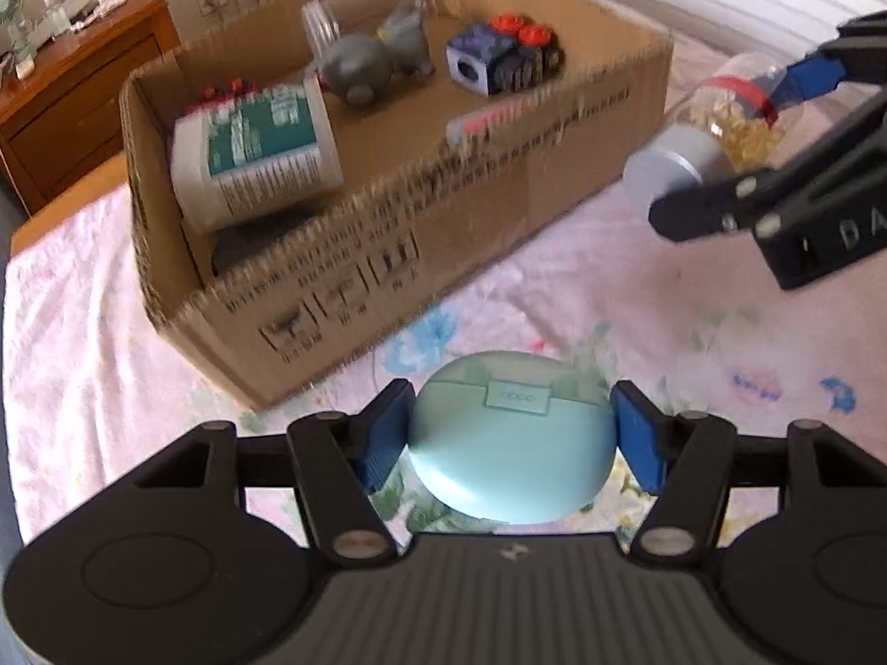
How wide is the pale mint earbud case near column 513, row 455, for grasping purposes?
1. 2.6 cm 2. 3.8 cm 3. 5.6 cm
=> 3. 5.6 cm
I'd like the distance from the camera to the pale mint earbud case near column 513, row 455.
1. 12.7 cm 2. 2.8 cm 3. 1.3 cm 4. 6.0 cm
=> 1. 12.7 cm
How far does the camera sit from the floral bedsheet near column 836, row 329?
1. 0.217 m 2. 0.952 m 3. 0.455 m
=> 1. 0.217 m
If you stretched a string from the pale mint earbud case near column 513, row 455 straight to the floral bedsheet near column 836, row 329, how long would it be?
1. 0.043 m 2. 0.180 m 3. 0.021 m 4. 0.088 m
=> 2. 0.180 m
